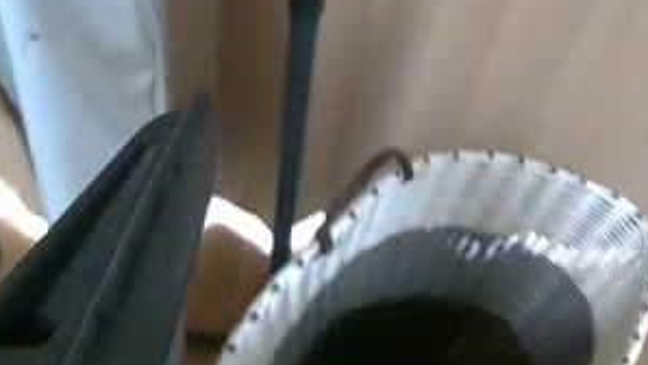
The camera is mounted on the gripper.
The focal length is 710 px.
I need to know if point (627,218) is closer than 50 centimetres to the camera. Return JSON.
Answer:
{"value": false}
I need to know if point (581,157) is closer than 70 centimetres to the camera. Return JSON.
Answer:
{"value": false}
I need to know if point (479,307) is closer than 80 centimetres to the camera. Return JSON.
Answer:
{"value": false}
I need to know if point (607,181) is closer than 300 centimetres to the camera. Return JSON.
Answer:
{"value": true}
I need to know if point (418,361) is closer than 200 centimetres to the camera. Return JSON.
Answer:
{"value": true}
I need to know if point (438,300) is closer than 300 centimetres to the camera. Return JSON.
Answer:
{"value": true}
